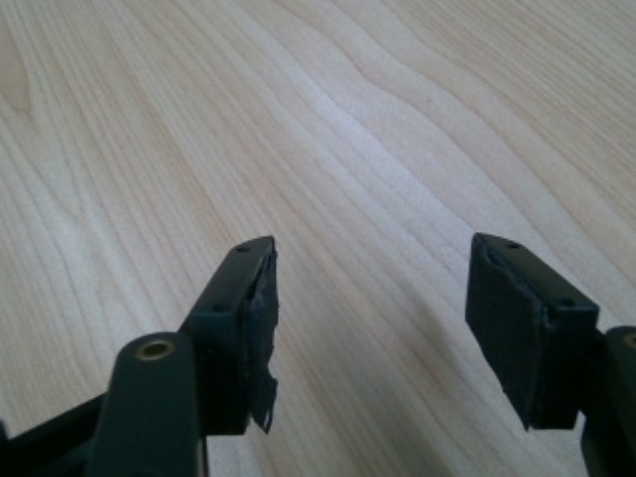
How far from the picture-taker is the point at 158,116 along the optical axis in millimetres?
151

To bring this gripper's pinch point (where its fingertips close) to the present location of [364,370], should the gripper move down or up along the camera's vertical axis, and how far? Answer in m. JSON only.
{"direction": "down", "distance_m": 0.027}

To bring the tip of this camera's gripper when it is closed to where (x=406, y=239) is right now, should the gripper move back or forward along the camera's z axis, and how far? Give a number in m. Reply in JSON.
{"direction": "forward", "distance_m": 0.018}

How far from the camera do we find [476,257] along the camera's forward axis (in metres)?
0.091

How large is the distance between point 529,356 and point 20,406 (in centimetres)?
12.6

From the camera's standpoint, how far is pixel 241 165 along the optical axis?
0.142 m

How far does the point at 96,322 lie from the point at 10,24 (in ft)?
0.428

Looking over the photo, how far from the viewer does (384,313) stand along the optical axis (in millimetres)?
122

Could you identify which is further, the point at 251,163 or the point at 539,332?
the point at 251,163

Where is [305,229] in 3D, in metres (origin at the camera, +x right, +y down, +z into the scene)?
(-0.004, -0.003, 0.132)

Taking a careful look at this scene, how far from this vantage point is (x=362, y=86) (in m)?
0.152

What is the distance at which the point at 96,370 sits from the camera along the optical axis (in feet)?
0.393

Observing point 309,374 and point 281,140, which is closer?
point 309,374

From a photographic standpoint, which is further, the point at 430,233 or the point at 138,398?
the point at 430,233

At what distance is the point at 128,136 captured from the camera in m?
0.149

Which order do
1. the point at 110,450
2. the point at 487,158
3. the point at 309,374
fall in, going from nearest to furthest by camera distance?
the point at 110,450, the point at 309,374, the point at 487,158

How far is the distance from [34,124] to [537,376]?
17.0cm

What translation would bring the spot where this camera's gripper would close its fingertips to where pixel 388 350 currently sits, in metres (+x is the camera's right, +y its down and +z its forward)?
(0.006, 0.022, 0.006)

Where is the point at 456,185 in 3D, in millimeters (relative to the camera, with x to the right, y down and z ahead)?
(44, -17, 136)

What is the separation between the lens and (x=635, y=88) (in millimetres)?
147

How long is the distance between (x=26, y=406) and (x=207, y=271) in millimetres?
58

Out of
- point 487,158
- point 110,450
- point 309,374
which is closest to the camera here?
point 110,450

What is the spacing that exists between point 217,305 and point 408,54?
126mm

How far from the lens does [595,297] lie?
0.120 metres

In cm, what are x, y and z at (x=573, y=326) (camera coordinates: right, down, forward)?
(4.0, 1.4, 6.6)

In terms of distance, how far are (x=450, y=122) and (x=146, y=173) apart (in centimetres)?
10.3

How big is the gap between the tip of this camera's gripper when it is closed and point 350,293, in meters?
0.015
